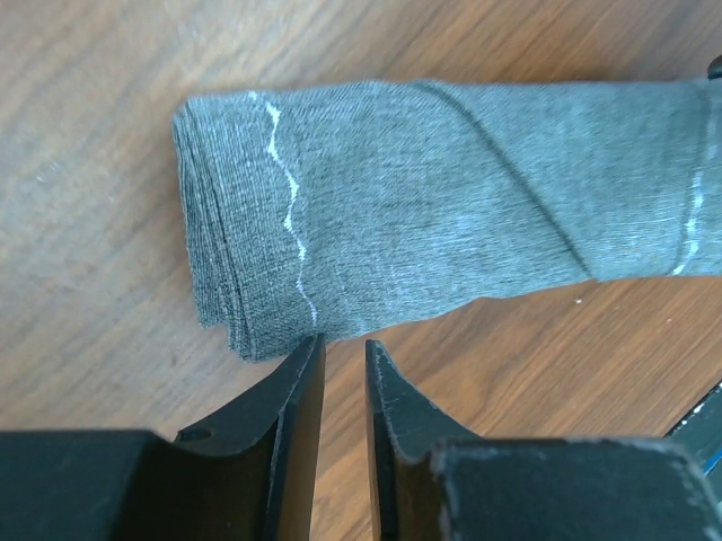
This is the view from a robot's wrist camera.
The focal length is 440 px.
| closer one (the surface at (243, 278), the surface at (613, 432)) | surface at (243, 278) |
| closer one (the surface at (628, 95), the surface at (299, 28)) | surface at (299, 28) |
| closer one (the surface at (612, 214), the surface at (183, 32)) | surface at (183, 32) |
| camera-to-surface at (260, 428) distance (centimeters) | 7.5 |
